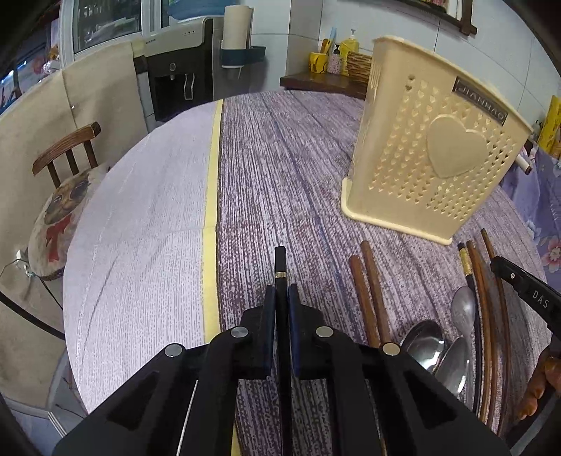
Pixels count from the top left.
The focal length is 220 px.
Is point <155, 306> less than 20 cm from the camera?
yep
What's the distance to point <192, 136> from the camera position?
It's about 26.5 cm away.
Next: point <119, 131> or point <351, 99>, which is closer to the camera?
Point <351, 99> is closer to the camera.
